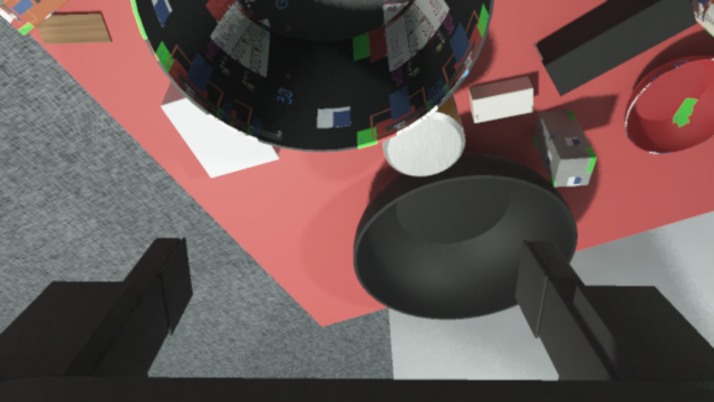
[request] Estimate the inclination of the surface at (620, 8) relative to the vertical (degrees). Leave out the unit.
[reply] 0
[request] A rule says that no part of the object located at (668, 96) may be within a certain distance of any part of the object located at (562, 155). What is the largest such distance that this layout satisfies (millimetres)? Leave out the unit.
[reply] 42
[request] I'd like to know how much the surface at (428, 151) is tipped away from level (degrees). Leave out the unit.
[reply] 0
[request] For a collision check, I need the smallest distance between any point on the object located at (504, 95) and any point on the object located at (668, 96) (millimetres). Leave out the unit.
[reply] 92
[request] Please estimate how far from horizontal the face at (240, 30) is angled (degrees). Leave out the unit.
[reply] 80
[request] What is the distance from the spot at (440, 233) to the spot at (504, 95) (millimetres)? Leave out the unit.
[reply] 234
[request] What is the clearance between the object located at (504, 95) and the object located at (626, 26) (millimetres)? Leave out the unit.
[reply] 19
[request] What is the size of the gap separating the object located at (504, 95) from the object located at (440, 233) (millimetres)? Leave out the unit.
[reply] 32
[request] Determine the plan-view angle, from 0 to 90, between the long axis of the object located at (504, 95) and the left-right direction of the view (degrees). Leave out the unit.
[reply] 13
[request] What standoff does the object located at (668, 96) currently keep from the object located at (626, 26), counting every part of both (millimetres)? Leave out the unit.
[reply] 36
